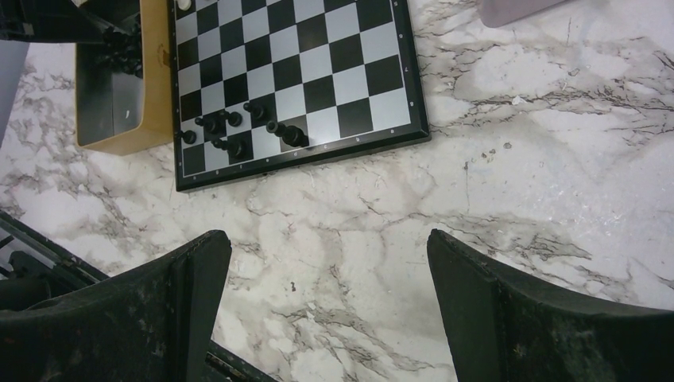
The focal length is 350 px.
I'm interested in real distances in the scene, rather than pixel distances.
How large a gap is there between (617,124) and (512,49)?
9.7 centimetres

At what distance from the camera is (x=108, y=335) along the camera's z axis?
7.2 cm

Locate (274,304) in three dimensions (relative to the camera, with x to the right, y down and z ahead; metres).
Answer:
(-0.064, 0.111, 0.345)

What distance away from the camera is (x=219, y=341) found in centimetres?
36.6

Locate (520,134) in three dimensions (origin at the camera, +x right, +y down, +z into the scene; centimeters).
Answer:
(14.6, -4.7, 27.4)

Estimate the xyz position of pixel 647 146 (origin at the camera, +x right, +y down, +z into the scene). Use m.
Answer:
(0.220, -0.034, 0.243)

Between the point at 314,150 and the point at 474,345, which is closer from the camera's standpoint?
the point at 474,345

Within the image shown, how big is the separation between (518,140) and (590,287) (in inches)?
4.74

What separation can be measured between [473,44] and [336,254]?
221 mm

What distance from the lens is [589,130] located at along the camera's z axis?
0.842 ft

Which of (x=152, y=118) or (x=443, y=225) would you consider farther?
(x=152, y=118)

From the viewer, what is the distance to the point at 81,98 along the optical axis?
0.42m

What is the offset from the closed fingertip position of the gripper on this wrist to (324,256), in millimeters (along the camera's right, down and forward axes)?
(-8, 41, 180)

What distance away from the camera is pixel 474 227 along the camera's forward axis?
0.28m

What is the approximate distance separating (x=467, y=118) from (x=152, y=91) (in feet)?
1.09

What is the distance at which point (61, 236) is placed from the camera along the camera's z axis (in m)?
0.48

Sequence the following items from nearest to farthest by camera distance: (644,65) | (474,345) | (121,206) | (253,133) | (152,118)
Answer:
(474,345) → (644,65) → (253,133) → (152,118) → (121,206)

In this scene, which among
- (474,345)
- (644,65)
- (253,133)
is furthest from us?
(253,133)

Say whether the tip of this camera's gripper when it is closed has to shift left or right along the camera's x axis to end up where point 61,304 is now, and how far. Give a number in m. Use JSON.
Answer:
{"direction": "left", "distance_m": 0.053}

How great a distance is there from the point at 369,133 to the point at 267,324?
8.40 inches

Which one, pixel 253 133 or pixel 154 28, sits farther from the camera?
pixel 154 28

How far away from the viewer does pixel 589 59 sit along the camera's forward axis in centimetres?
26.1

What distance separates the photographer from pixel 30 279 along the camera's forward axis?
1.503 ft

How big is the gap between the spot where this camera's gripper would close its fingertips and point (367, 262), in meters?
0.17

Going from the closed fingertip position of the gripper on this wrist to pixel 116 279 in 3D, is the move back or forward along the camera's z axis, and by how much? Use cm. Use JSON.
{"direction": "back", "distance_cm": 5.8}

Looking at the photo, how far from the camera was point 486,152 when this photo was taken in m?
0.28

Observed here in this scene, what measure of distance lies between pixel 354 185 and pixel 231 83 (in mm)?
176
